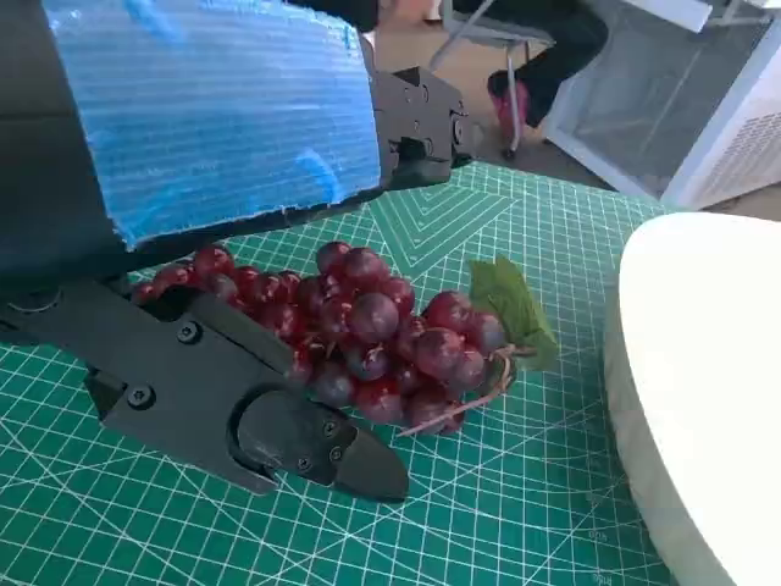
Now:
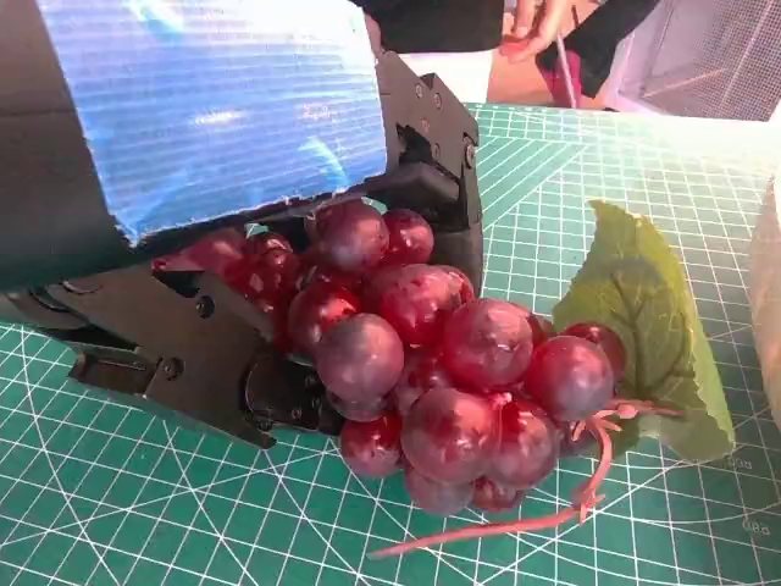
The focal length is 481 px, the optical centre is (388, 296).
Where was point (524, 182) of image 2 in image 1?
[467, 226]
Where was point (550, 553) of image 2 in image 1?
[466, 470]
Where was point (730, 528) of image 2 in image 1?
[570, 459]
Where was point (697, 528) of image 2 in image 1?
[552, 459]
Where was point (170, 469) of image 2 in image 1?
hidden
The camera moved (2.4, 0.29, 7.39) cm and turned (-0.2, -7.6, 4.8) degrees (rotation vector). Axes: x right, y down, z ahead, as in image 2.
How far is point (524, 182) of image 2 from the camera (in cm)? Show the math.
Match in image 1: (467, 226)
Lens distortion: small
Corrected for the turn = (467, 226) rotated by (0.2, 7.6, -4.8) degrees = (528, 213)
Parallax in y = 213 - 182 = 31 px
Pixels from centre = 213 - 296 = -83 px
Depth = (focal length * move down - pixels from centre * move ahead) / parallax = (481 * 0.29 - (-83) * 7.39) / 31 = (139.49 - (-613.37)) / 31 = 752.86 / 31 = 24.3 cm
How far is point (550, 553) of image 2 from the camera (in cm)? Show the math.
Match in image 1: (466, 470)
Lens distortion: small
Corrected for the turn = (466, 470) rotated by (0.2, 7.6, -4.8) degrees = (548, 464)
Parallax in y = 464 - 553 = -89 px
Pixels from centre = 464 - 296 = 168 px
Depth = (focal length * move down - pixels from centre * move ahead) / parallax = (481 * 0.29 - 168 * 7.39) / (-89) = (139.49 - 1241.52) / (-89) = -1102.03 / (-89) = 12.4 cm
